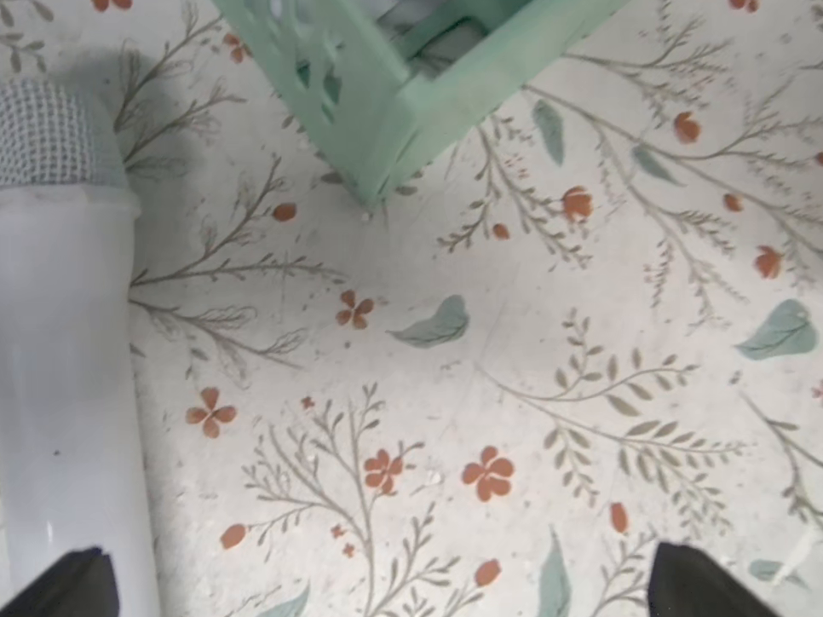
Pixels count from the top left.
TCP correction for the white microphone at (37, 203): Left by 0.082 m and up by 0.036 m.
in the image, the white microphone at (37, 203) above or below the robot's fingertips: Above.
